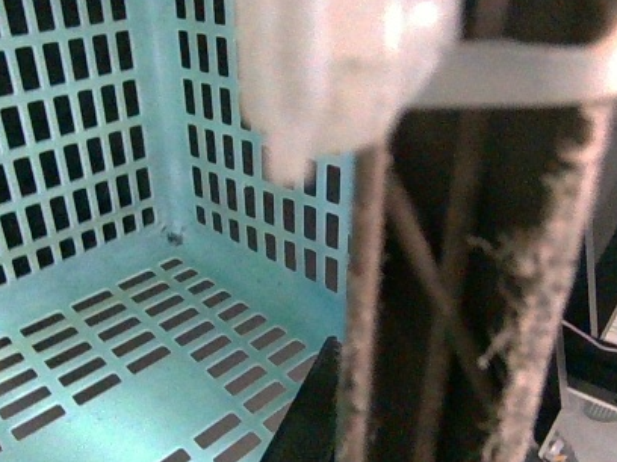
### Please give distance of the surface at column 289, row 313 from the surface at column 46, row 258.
approx. 14.1 centimeters

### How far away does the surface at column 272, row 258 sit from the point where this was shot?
approx. 34.6 centimeters

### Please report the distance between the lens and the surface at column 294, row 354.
approx. 32.6 centimeters

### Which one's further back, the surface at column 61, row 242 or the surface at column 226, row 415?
the surface at column 61, row 242

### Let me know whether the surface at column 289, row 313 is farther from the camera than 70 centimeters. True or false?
false

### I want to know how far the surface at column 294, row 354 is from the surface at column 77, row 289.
approx. 13.5 centimeters

